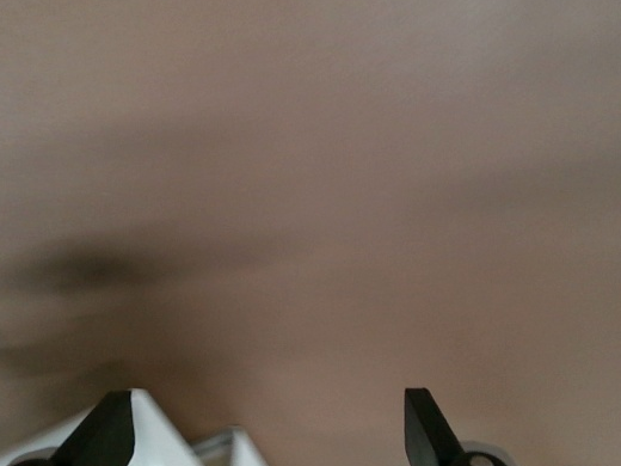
Question: Which lies at a shorter distance from the camera: the surface at 136,47 or the surface at 65,463?
Answer: the surface at 65,463

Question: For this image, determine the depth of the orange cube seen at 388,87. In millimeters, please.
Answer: no orange cube in this image

Question: From the camera, how far is the surface at 373,253 in millimeters?
Answer: approximately 434 mm

Question: Give the depth of the brown counter seen at 392,118 relative to the camera. In millimeters, please.
Answer: approximately 395 mm

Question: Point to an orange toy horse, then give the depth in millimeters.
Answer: orange toy horse not found

